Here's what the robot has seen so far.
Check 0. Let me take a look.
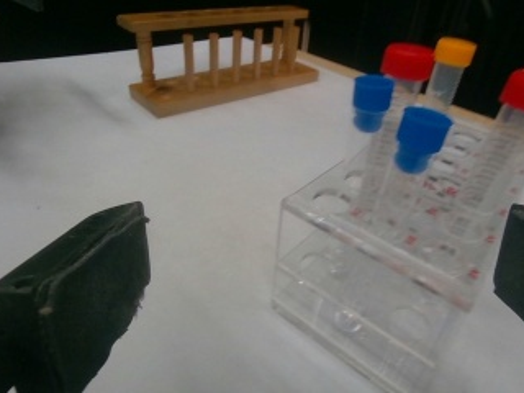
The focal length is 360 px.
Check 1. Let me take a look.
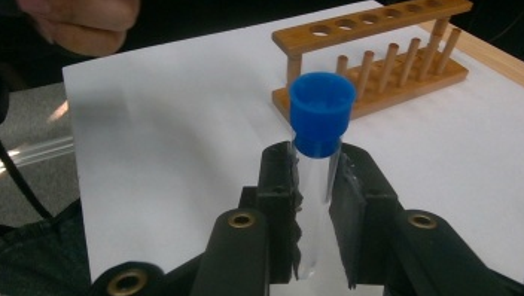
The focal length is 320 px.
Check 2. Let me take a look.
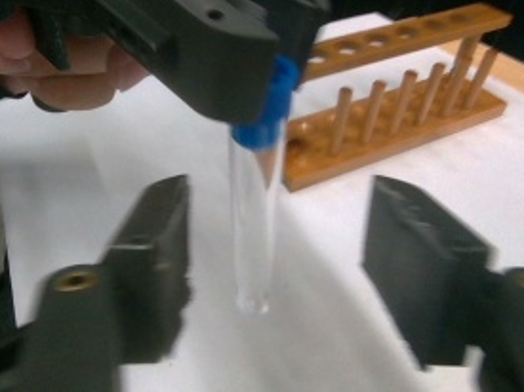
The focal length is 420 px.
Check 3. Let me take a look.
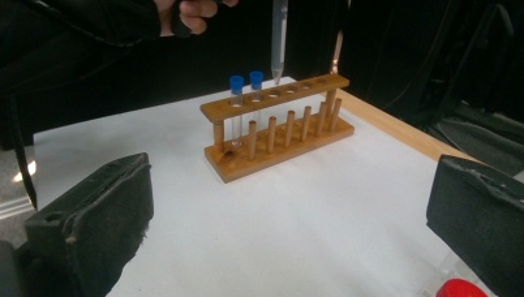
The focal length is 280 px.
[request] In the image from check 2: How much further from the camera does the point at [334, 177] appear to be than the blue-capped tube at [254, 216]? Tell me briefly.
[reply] 0.225 meters more distance.
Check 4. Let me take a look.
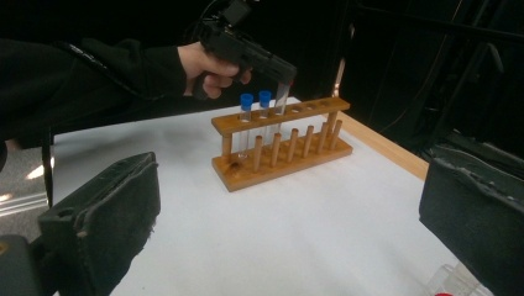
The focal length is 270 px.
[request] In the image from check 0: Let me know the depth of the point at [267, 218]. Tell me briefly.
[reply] 0.250 meters.
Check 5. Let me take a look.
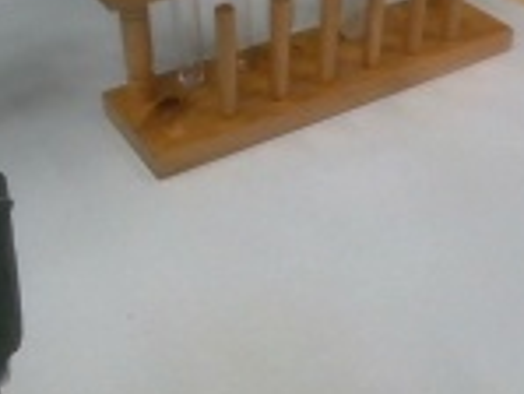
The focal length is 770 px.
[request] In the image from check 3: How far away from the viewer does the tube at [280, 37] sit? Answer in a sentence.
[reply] It's 0.343 meters away.
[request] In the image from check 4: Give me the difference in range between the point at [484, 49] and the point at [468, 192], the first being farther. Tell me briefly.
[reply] By about 1.141 meters.
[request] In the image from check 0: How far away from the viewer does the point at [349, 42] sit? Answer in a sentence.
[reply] The depth is 1.488 meters.
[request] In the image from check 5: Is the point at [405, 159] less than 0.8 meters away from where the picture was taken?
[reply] Yes.
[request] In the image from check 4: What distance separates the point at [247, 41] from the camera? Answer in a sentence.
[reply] Its depth is about 0.360 meters.
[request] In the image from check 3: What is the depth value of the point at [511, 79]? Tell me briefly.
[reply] Close to 1.697 meters.
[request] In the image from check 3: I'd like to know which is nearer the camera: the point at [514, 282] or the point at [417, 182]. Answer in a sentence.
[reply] The point at [514, 282] sits closer.
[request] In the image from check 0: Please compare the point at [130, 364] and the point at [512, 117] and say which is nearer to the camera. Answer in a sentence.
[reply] The point at [512, 117] sits closer.
